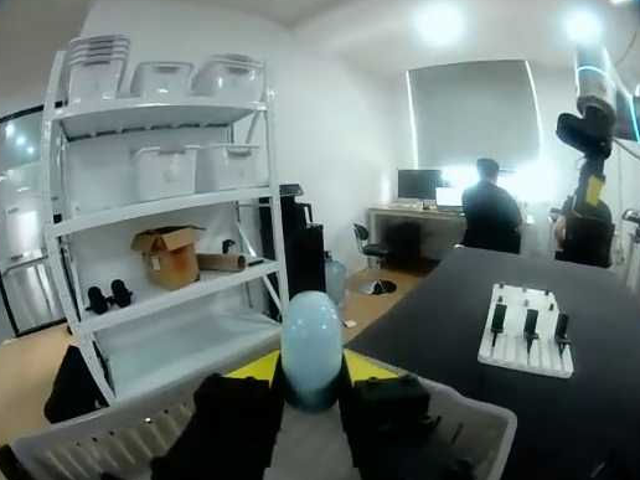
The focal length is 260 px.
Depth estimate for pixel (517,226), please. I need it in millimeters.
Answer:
approximately 1591 millimeters
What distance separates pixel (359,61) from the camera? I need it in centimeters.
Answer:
approximately 249.4 centimeters
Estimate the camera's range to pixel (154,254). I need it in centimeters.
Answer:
approximately 105.2 centimeters
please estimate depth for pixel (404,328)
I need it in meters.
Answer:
approximately 0.389 meters
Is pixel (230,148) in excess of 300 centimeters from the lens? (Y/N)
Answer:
N
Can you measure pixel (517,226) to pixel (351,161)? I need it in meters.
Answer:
approximately 1.664 meters
